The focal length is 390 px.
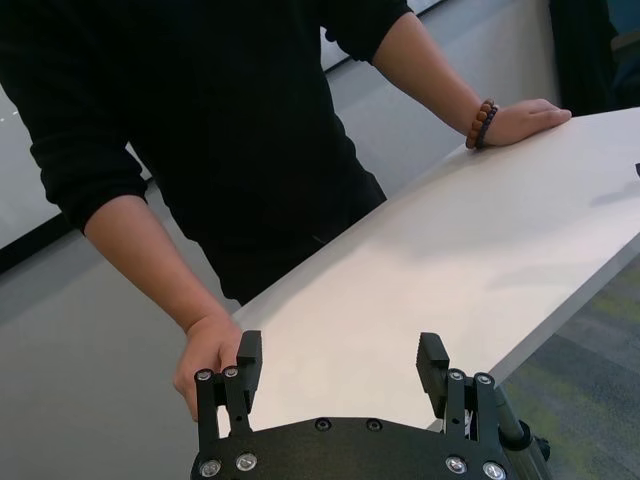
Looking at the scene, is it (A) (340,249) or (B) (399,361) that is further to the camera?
(A) (340,249)

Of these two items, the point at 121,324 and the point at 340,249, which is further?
the point at 121,324

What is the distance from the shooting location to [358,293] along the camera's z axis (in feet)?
1.495

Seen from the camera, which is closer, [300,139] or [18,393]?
[300,139]

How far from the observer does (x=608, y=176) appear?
0.390 meters

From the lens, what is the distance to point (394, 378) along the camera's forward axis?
0.303 meters

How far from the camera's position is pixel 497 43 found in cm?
142.7

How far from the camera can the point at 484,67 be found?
4.652ft

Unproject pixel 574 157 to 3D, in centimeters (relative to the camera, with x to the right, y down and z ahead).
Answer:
(30.5, -10.2, 45.7)

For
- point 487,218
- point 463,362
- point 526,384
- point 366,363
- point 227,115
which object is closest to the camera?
point 463,362

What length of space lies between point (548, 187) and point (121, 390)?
4.435ft

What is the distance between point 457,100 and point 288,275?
1.265 feet

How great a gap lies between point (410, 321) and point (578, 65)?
5.189ft

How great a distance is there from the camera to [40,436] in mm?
1227

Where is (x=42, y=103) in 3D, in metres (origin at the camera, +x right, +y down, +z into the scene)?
(-0.334, -0.172, 0.476)

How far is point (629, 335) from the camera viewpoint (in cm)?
110.5

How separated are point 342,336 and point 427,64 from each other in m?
0.467

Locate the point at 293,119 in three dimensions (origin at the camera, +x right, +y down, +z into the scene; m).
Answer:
(-0.034, -0.193, 0.606)

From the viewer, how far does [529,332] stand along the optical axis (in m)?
0.279

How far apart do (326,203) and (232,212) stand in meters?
0.167

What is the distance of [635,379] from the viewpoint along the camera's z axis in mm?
998

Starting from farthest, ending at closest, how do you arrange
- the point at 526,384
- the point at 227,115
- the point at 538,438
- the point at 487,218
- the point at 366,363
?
the point at 526,384
the point at 538,438
the point at 227,115
the point at 487,218
the point at 366,363

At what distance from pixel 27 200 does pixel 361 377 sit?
3.778 ft
